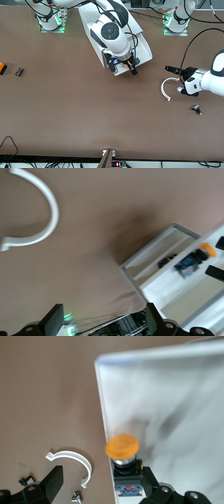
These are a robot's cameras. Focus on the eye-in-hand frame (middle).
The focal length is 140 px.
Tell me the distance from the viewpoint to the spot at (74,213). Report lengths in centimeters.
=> 36.0cm from the camera.
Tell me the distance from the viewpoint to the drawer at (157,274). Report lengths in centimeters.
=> 32.4cm from the camera.
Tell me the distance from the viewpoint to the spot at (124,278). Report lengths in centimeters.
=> 61.9cm from the camera.
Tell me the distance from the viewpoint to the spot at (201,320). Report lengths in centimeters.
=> 35.6cm from the camera.
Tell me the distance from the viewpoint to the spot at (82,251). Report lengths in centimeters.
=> 43.7cm from the camera.
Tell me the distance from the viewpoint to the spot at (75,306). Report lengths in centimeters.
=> 58.3cm from the camera.
